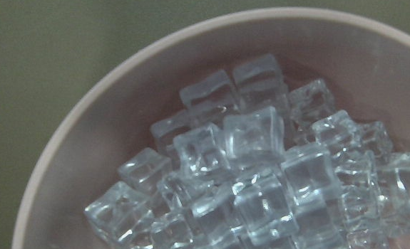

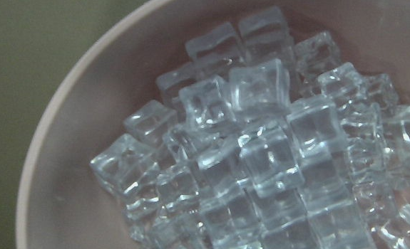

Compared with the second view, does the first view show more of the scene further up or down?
Up.
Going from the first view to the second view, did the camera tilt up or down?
Down.
